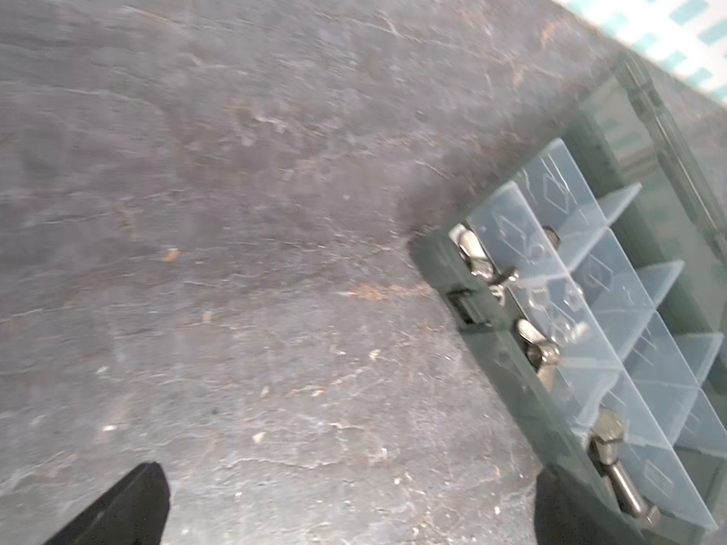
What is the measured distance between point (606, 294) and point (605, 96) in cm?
22.3

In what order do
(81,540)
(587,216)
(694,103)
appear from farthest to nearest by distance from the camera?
(694,103) > (587,216) > (81,540)

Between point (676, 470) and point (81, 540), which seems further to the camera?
point (676, 470)

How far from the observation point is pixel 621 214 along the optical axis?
0.345 m

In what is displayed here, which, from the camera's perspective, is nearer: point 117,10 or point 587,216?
point 117,10

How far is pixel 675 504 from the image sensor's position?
0.995 ft

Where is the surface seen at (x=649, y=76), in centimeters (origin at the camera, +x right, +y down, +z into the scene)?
(32.8, -21.1, 44.8)

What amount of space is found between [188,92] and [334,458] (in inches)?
9.24

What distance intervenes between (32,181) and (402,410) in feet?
0.828

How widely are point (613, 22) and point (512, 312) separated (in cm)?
41.4

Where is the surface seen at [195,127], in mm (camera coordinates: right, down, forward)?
(-106, -85, 229)

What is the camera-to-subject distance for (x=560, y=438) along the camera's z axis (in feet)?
0.854

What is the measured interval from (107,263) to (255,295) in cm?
8.2

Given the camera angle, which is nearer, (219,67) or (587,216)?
(219,67)

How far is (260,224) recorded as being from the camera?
237 mm

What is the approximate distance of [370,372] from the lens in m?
0.252

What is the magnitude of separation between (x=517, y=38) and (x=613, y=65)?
152mm

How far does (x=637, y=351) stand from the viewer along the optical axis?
13.05 inches

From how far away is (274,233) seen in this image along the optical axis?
23.9cm

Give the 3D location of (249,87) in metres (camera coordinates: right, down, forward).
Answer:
(-0.078, -0.117, 0.249)

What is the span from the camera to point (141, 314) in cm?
19.9

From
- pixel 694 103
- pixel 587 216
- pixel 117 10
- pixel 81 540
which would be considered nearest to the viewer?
pixel 81 540

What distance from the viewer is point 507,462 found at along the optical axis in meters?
0.288
